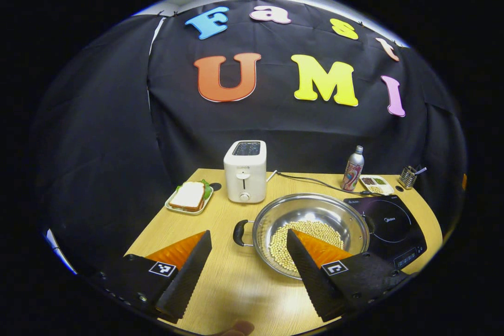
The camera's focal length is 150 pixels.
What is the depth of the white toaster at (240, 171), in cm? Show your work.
Physical size ≈ 11.1 cm
Edge pixels: (225, 171), (266, 171)
Apparent size = 266 - 225 = 41 px
Depth = focal length * physical size / apparent size = 150 * 11.1 / 41 = 40.6 cm
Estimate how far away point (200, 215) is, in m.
0.40
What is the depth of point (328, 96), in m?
0.57
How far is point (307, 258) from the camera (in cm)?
8.8
